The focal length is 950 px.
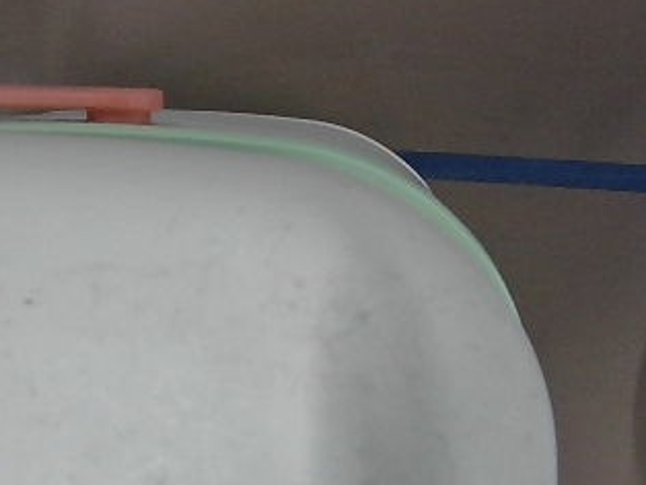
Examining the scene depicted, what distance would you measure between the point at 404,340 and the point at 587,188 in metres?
0.19

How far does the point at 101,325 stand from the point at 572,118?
0.22 metres

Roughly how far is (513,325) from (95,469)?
0.09 metres

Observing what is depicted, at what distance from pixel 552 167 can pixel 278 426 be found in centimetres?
20.4

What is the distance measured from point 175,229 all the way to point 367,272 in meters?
0.04

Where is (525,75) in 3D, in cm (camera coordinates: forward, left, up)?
(34.2, -7.3, 6.0)

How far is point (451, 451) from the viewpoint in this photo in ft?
0.59

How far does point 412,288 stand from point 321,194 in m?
0.03

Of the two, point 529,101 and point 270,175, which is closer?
point 270,175

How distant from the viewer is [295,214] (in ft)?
0.58

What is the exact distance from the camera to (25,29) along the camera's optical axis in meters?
0.35

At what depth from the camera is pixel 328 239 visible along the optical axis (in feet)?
0.58

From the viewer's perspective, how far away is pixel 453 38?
0.34 m

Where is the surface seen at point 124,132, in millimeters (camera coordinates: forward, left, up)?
(199, 42, 23)

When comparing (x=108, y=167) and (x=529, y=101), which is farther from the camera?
(x=529, y=101)

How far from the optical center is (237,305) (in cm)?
17.6

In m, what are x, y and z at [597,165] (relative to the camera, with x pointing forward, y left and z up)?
(0.347, -0.100, 0.028)

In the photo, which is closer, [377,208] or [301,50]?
[377,208]

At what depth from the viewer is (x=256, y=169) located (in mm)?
184

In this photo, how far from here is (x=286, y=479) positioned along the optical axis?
0.583 ft

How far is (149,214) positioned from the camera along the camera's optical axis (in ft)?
0.59
